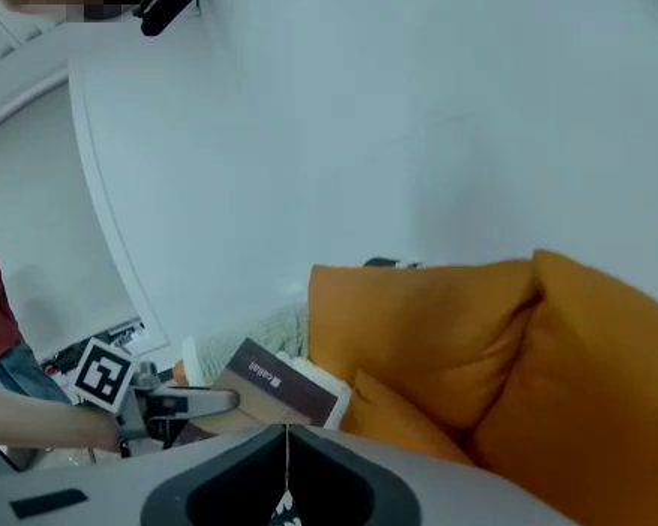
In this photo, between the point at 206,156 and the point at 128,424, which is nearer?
the point at 128,424

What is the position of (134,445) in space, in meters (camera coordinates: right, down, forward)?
(-0.212, 0.197, 0.138)

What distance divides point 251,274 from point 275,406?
1452 mm

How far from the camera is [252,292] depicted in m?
1.623

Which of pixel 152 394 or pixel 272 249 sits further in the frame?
pixel 272 249

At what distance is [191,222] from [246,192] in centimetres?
43.3

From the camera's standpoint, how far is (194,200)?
1.376m

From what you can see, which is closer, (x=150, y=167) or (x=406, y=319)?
(x=406, y=319)

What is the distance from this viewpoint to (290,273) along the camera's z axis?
156.6 centimetres

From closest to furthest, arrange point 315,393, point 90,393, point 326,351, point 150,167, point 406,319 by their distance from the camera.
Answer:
point 90,393
point 315,393
point 406,319
point 326,351
point 150,167

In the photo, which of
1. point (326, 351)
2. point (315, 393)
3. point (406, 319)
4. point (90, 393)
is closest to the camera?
point (90, 393)

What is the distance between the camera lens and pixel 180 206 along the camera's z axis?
133.6cm

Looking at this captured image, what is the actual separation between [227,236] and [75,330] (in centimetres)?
145.1

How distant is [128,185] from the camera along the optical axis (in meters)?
1.151

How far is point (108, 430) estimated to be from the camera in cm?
13.3

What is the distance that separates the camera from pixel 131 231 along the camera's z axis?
3.876ft

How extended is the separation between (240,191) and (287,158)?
0.384m

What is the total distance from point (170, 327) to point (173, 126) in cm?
145.4

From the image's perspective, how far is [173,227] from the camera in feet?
4.337

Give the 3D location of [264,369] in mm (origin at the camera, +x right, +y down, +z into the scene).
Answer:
(-85, 143, 273)

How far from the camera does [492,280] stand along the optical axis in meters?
0.306

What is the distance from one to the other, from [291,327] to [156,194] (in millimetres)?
1399

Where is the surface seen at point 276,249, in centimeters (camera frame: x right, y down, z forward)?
(-35.5, -9.9, 153.5)
